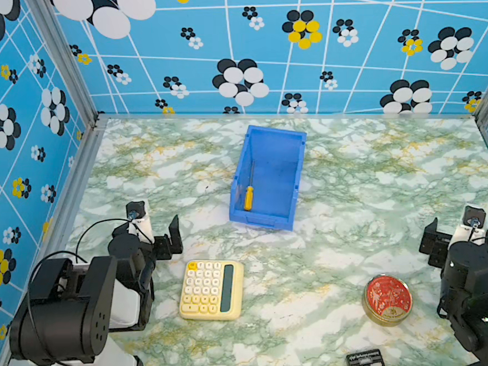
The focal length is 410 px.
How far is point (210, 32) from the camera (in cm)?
106.2
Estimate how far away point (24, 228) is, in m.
0.945
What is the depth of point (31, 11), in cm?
95.9
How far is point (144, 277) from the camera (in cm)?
77.3
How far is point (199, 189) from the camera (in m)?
1.067
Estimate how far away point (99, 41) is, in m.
1.065
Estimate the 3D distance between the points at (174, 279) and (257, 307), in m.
0.196
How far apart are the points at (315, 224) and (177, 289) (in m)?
0.355
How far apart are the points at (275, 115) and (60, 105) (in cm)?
61.4
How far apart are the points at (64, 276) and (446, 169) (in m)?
0.952
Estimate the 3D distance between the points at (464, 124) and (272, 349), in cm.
84.4
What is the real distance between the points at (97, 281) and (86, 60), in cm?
78.1
